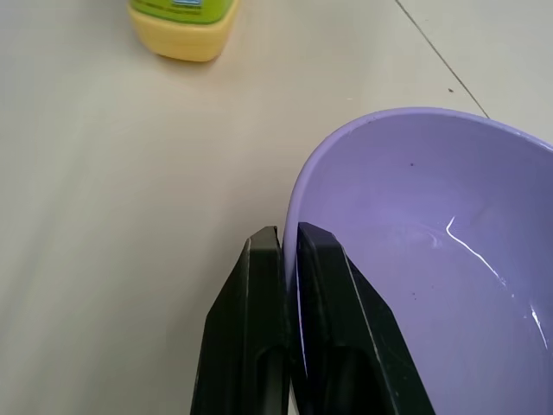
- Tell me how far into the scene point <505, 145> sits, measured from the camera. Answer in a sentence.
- I'd estimate 12.2 centimetres.
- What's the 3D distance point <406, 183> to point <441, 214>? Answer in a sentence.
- My estimate is 2.4 centimetres.
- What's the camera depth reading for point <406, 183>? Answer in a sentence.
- The camera is 13.8 centimetres from point <406, 183>.
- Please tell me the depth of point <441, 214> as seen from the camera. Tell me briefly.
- Approximately 14.6 centimetres.
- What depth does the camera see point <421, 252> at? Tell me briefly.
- Depth: 14.3 centimetres.
